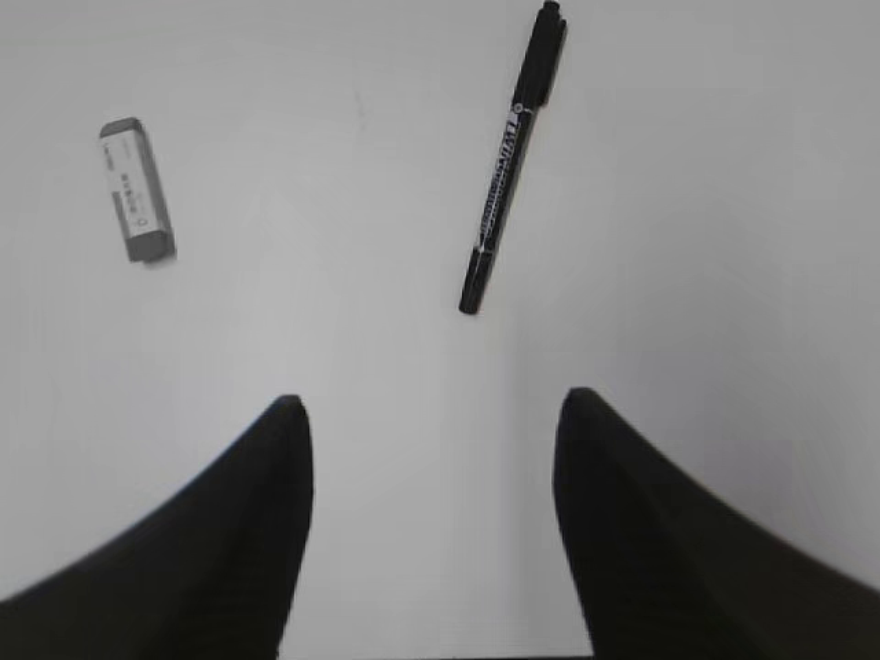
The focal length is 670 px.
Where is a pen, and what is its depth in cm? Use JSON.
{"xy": [542, 54], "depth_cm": 28.2}
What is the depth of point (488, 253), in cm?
27.8
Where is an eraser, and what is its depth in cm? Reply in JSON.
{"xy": [132, 178], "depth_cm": 28.2}
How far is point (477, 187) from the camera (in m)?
0.288
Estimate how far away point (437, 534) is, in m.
0.280
